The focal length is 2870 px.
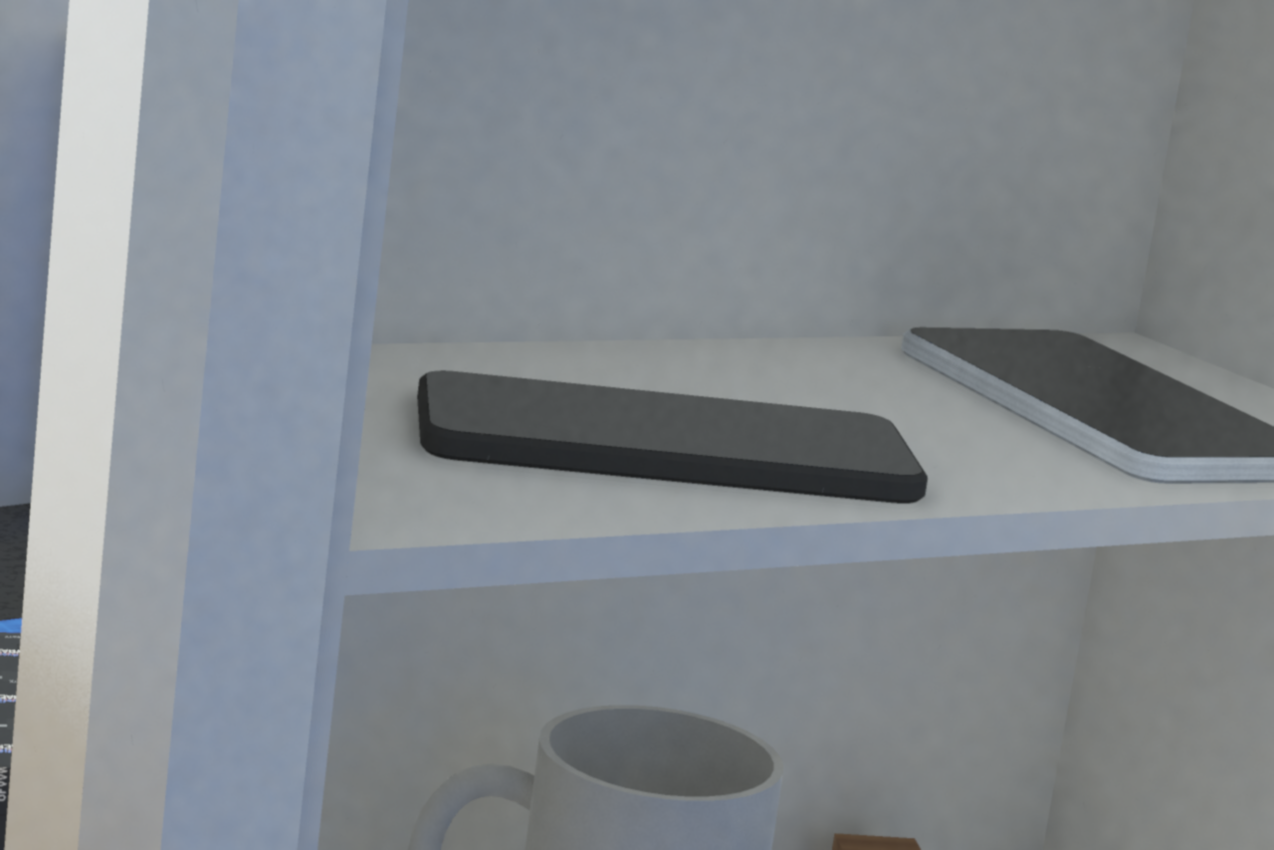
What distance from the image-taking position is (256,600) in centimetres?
56.8

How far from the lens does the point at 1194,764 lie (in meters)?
1.035

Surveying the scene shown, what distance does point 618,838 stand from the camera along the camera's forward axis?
2.766ft

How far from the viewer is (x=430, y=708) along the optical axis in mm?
945

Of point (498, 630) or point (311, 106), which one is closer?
point (311, 106)

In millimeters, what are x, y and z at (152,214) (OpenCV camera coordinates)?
(-77, -34, 458)

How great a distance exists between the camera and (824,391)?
0.909 metres

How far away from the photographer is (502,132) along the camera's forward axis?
89.6 cm

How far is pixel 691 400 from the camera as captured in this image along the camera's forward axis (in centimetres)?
84.4

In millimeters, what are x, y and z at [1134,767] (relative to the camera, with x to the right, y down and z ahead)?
(184, 127, 1063)

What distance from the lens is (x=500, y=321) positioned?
91.5 cm

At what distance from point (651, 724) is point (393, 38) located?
0.315 meters

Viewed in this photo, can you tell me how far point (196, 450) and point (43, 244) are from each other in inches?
149.55

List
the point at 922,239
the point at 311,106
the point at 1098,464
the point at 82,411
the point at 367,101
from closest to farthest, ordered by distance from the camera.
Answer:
the point at 311,106
the point at 367,101
the point at 82,411
the point at 1098,464
the point at 922,239

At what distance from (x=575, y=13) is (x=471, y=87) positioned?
0.042 m

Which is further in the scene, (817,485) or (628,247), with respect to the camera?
(628,247)

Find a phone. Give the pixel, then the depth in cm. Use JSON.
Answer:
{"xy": [1103, 403], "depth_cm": 90.7}

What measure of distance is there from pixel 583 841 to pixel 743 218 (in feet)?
0.734
